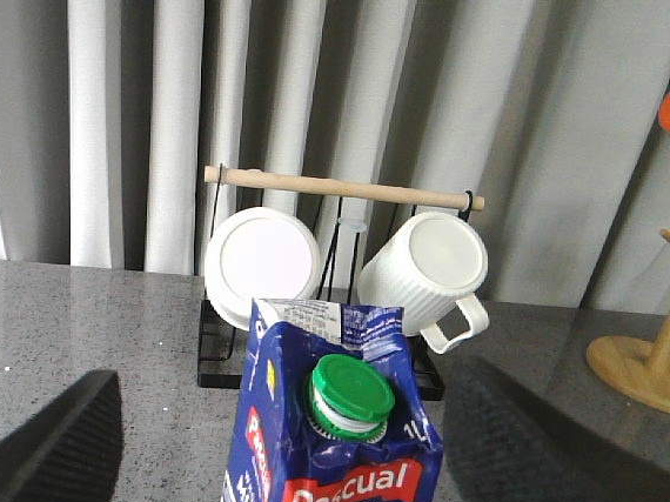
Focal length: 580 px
Prompt: Is the tool tip left of the cup at column 428, row 270? Reply YES or NO.
Response: YES

Prompt: The cup at column 428, row 270 — how far ahead of the fingertips along the approach axis?
Response: 31.8 cm

